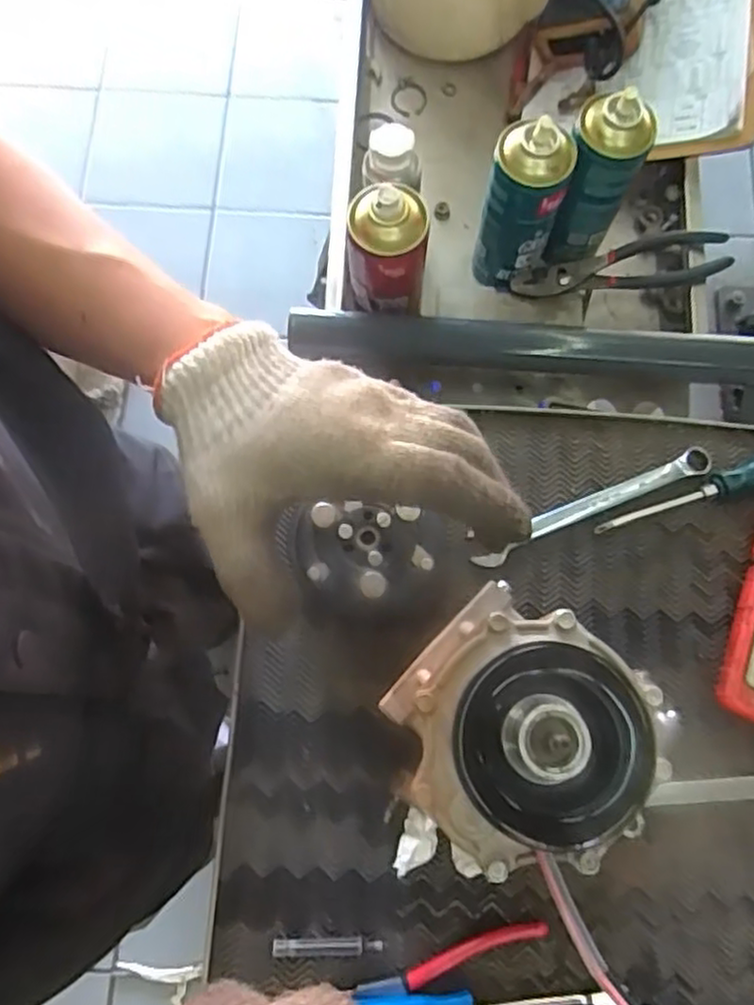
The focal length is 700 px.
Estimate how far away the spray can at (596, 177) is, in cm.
61.2
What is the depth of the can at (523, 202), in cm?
60.3
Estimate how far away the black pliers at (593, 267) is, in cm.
64.6
